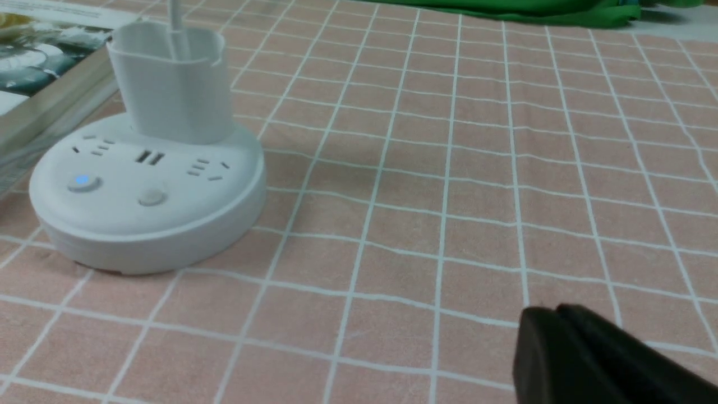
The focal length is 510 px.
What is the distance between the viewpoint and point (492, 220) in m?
0.34

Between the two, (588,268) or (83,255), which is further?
(588,268)

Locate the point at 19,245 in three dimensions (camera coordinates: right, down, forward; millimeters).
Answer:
(-202, 20, 294)

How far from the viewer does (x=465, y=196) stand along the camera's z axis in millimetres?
353

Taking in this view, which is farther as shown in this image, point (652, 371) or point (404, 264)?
point (404, 264)

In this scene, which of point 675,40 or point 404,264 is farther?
point 675,40

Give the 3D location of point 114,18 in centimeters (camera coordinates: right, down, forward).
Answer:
(-21.9, -16.5, 43.9)

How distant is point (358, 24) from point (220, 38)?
0.28m

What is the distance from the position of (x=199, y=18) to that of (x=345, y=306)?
40.5 centimetres

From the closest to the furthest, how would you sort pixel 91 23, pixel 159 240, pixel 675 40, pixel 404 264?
pixel 159 240
pixel 404 264
pixel 91 23
pixel 675 40

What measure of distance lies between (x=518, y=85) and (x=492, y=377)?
1.034 feet

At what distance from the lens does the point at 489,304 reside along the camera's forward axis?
284mm

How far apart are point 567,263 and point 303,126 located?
221 mm

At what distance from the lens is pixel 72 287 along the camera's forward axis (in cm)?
27.4

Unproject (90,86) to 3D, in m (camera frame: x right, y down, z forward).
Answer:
(-0.220, -0.098, 0.402)

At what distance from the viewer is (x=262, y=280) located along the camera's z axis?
28.7 centimetres

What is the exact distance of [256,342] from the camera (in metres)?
0.26

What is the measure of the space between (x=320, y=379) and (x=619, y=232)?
220 mm

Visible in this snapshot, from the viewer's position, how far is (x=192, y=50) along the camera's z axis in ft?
1.02

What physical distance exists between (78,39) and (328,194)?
249 mm

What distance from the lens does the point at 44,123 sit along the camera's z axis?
365 mm

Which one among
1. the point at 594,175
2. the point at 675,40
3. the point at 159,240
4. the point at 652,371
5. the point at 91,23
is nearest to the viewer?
the point at 652,371

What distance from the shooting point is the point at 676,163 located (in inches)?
15.76
